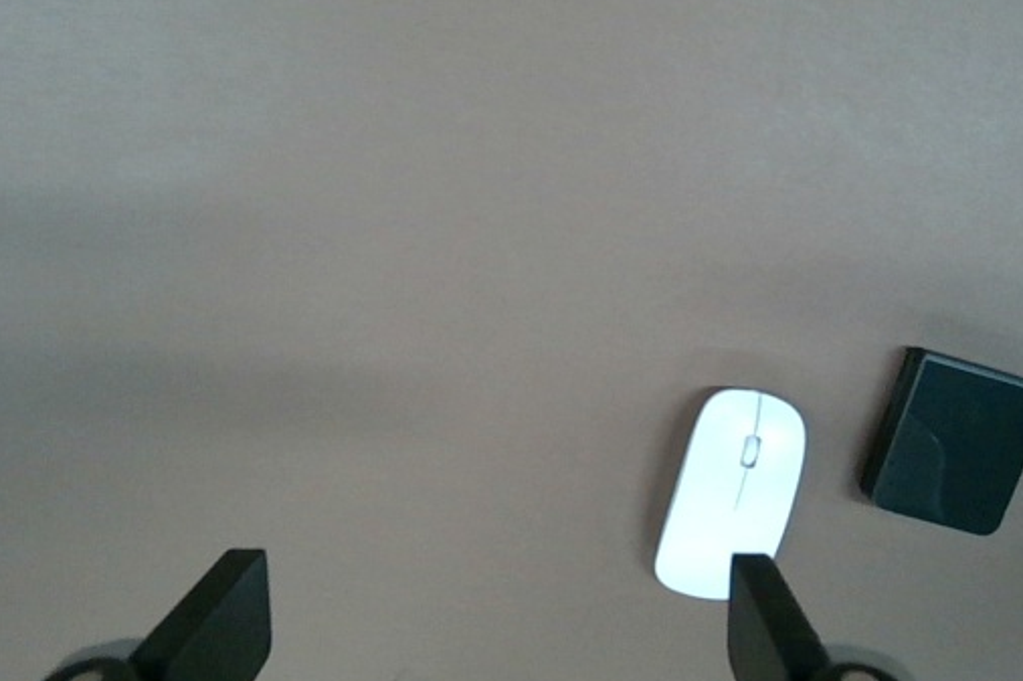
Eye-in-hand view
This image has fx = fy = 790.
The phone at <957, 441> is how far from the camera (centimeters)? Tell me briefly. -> 39.0 cm from the camera.
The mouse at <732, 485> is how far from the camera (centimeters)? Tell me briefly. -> 37.8 cm from the camera.
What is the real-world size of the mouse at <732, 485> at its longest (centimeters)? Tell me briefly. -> About 10.9 cm, I think.
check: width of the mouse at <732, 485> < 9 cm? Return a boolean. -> true
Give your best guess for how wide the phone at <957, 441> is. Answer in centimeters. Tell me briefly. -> Something like 7.7 cm.
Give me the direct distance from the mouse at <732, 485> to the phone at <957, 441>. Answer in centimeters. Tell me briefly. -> Straight line: 11.8 cm.
